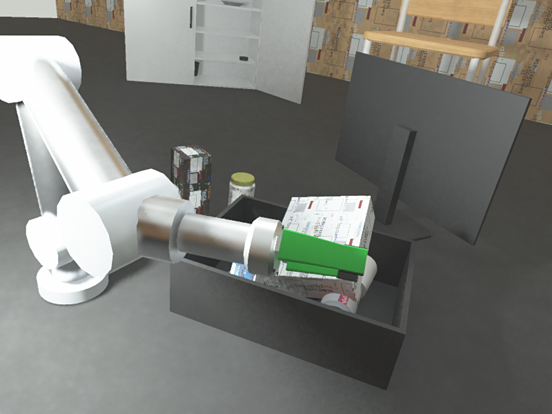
Could you check which is nearer to the camera, the monitor at <427, 144> or the spot at <61, 53>? Reply in plain English.
Of the monitor at <427, 144> and the spot at <61, 53>, the shallower in depth is the spot at <61, 53>.
Depth reading at the box at <192, 176>? Reply in plain English.
The box at <192, 176> is at a depth of 95.9cm.
Does the camera see the spot at <304, 35> at a greater distance than the spot at <270, 248>? Reply YES or NO.
YES
